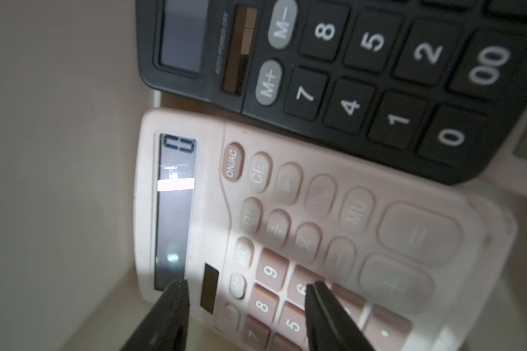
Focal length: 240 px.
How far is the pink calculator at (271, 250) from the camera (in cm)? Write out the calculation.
True size: about 14.8 cm
Edge pixels: (134, 211), (480, 310)
Size in the image = sqrt((480 - 134)^2 + (310 - 211)^2) = 360 px
Depth = focal length * true size / size in the image = 240 * 14.8 / 360 = 9.9 cm
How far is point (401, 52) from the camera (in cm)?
7.7
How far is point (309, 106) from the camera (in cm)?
9.2
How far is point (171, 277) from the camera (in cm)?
13.6
